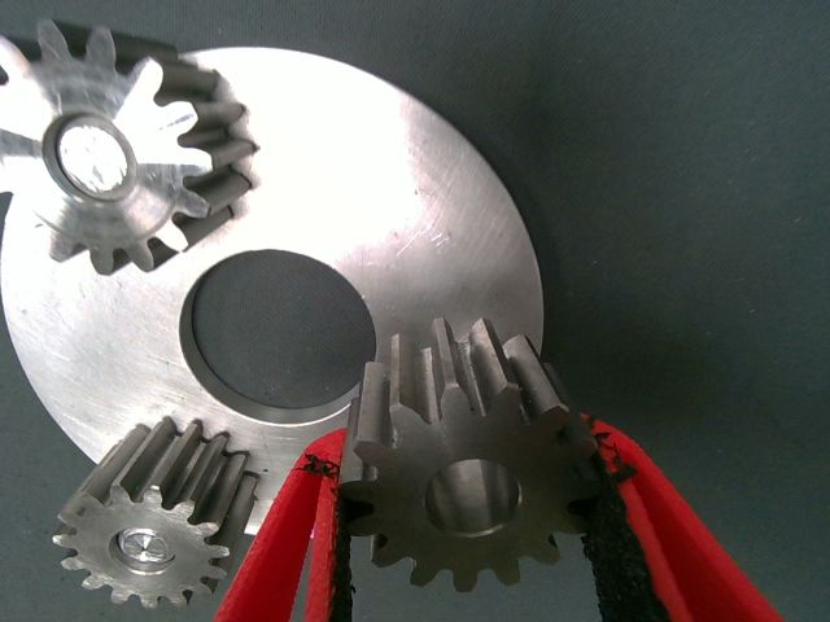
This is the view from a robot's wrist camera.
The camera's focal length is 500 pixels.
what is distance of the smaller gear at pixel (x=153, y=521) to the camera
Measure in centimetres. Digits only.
11.9
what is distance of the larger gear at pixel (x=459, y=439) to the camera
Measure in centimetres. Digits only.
7.4
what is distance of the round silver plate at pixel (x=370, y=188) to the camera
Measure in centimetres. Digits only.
11.6
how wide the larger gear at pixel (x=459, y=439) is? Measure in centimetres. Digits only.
3.8
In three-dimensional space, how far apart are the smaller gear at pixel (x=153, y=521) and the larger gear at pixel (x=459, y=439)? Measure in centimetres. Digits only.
8.9
